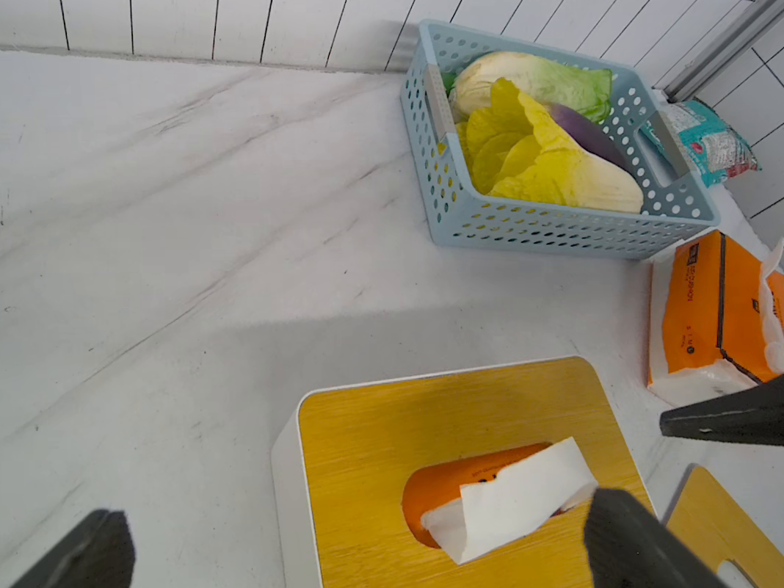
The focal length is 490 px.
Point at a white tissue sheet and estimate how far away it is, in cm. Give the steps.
Position in the image: (538, 487)
Endpoints: (434, 538), (587, 467)
Size in pixels = √((587 − 434)² + (538 − 467)²) = 169 px
Real size ≈ 7.8 cm
Distance = focal length × real size ÷ size in pixels = 490 × 7.8 ÷ 169 = 22.6 cm
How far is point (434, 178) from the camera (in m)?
0.459
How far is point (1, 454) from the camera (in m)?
0.290
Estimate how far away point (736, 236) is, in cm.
62.0
